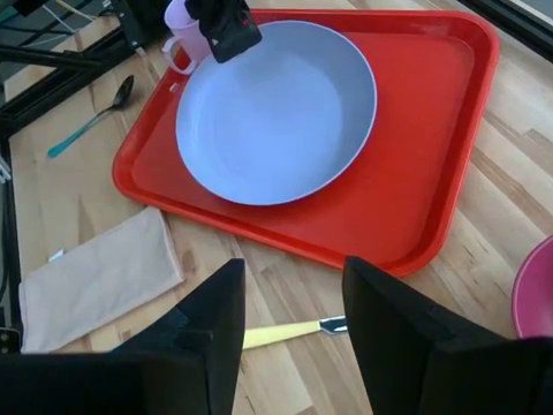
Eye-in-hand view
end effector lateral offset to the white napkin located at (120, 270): 18.9 centimeters to the left
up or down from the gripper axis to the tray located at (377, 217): down
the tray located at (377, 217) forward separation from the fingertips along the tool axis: 27.7 centimeters
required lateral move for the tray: right
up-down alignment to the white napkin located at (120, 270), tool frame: 18.9 centimeters down
